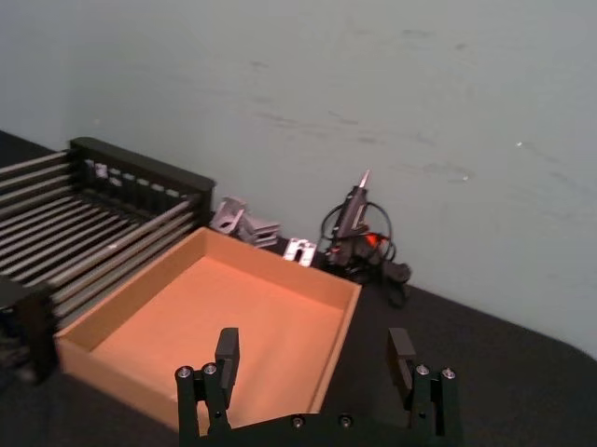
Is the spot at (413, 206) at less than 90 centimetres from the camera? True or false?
True

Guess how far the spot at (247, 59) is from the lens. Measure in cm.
46.3 centimetres

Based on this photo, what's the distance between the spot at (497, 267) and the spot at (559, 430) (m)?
0.186 metres

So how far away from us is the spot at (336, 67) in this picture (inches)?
16.9 inches

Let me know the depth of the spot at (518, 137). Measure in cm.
39.5 centimetres

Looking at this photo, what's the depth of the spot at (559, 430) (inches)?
13.0 inches

